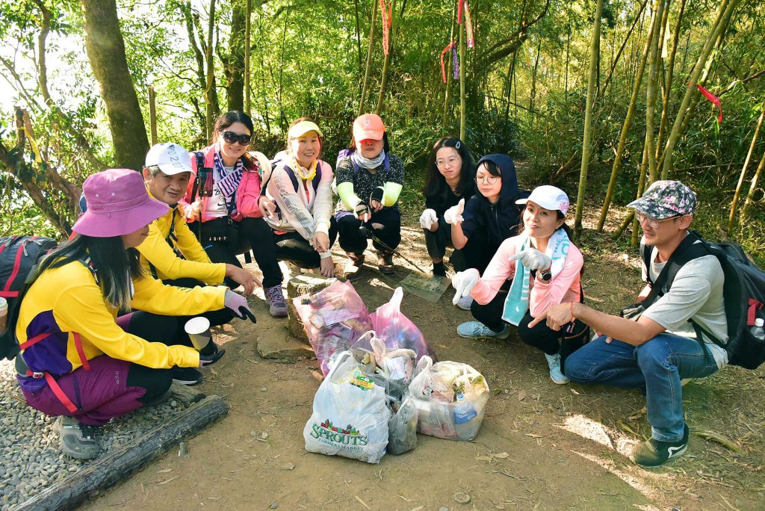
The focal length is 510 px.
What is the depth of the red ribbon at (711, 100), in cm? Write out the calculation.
Opposite edges: (697, 83), (721, 122)
Actual span ≈ 30.4 cm
Apparent span = √((721 - 697)² + (122 - 83)²) = 46 px
Distance = focal length × actual span / apparent span = 510 × 30.4 / 46 = 337.0 cm
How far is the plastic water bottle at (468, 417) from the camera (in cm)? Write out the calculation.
Opposite edges: (464, 395), (465, 440)
Actual span ≈ 22.3 cm
Apparent span = √((465 - 464)² + (440 - 395)²) = 45 px
Distance = focal length × actual span / apparent span = 510 × 22.3 / 45 = 252.7 cm
